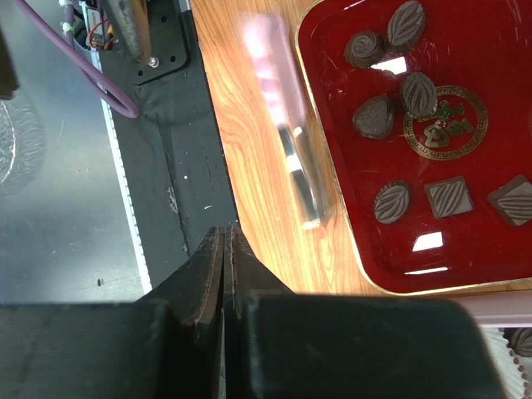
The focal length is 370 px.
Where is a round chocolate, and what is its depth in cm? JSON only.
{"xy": [365, 46], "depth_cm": 27.8}
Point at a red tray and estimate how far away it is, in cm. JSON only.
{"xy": [503, 52], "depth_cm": 25.7}
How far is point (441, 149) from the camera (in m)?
0.28
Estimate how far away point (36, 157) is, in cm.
46.1
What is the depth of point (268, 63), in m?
0.33
